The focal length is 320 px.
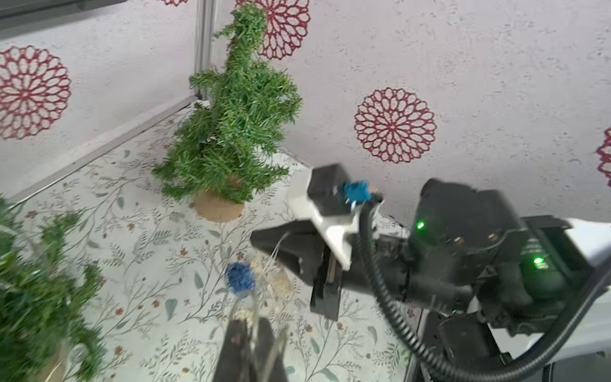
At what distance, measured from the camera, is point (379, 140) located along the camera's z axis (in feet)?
2.529

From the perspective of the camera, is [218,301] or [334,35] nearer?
[218,301]

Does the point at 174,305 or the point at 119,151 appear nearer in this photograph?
the point at 174,305

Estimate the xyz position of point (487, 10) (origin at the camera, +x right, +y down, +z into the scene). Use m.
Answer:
(0.296, -0.281, 0.548)

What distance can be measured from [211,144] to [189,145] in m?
0.040

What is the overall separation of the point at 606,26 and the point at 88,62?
83.7 cm

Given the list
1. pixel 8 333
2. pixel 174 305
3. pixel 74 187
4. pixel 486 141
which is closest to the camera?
pixel 8 333

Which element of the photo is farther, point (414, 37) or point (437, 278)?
point (414, 37)

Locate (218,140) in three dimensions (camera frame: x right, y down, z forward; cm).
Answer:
(-14.2, -7.7, 49.0)

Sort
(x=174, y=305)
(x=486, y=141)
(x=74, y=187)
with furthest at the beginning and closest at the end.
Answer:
(x=486, y=141), (x=74, y=187), (x=174, y=305)

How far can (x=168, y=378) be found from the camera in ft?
1.489

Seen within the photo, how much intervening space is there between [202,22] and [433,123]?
571 millimetres

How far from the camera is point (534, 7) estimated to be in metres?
0.523

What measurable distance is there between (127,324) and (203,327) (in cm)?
11.7

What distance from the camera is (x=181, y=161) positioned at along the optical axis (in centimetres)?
47.9

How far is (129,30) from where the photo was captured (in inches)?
22.13

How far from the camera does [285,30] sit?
0.734 m

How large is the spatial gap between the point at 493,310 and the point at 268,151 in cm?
33.1

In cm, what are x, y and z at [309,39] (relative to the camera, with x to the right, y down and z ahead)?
(0.5, -33.2, 72.0)

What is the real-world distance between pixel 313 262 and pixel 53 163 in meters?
0.590

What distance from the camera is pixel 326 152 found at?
34.16 inches

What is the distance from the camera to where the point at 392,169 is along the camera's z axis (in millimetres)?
796

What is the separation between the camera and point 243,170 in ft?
1.634
